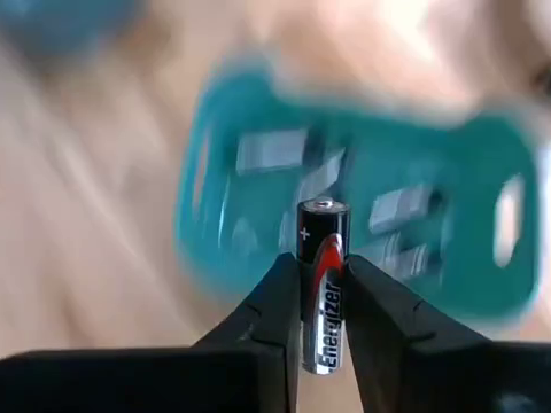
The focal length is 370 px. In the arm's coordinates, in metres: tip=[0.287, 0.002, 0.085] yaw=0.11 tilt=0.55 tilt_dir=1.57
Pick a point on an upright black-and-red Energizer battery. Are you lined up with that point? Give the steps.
Upright black-and-red Energizer battery: pixel (323, 282)
Going straight down, the gripper lands at: (325, 270)
Offset right in the image ≈ -0.003 m
Offset up in the image ≈ -0.004 m
Image right, in the arm's axes = (cos(yaw), sin(yaw)) = (cos(0.11), sin(0.11)) = (0.994, 0.110)
Image up, in the arm's axes = (-sin(yaw), cos(yaw)) = (-0.110, 0.994)
Move = offset right · image right + offset up · image up = -0.003 · (0.994, 0.110) + (-0.004) · (-0.110, 0.994) = (-0.003, -0.004) m
New position = tip + move = (0.287, 0.002) + (-0.003, -0.004) = (0.284, -0.002) m
Length of the move = √((-0.003)² + (-0.004)²) = 0.005 m
Lined up (within 0.02 m)? 0.005 < 0.02, so yes
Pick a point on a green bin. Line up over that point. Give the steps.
Green bin: pixel (362, 230)
Going straight down, the gripper lands at: (325, 270)
Offset right in the image ≈ 0.037 m
Offset up in the image ≈ 0.023 m
Image right, in the arm's axes = (cos(yaw), sin(yaw)) = (cos(0.11), sin(0.11)) = (0.994, 0.110)
Image up, in the arm's axes = (-sin(yaw), cos(yaw)) = (-0.110, 0.994)
Move = offset right · image right + offset up · image up = 0.037 · (0.994, 0.110) + 0.023 · (-0.110, 0.994) = (0.034, 0.027) m
New position = tip + move = (0.287, 0.002) + (0.034, 0.027) = (0.321, 0.029) m
Length of the move = √(0.034² + 0.027²) = 0.043 m
Lined up to begin with (within 0.02 m)? 0.043 ≥ 0.02, so no
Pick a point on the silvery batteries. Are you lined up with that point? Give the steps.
Silvery batteries: pixel (396, 209)
Going straight down, the gripper lands at: (325, 270)
Offset right in the image ≈ 0.057 m
Offset up in the image ≈ 0.036 m
Image right, in the arm's axes = (cos(yaw), sin(yaw)) = (cos(0.11), sin(0.11)) = (0.994, 0.110)
Image up, in the arm's axes = (-sin(yaw), cos(yaw)) = (-0.110, 0.994)
Move = offset right · image right + offset up · image up = 0.057 · (0.994, 0.110) + 0.036 · (-0.110, 0.994) = (0.053, 0.042) m
New position = tip + move = (0.287, 0.002) + (0.053, 0.042) = (0.340, 0.044) m
Length of the move = √(0.053² + 0.042²) = 0.068 m
Lined up (within 0.02 m)? 0.068 ≥ 0.02, so no
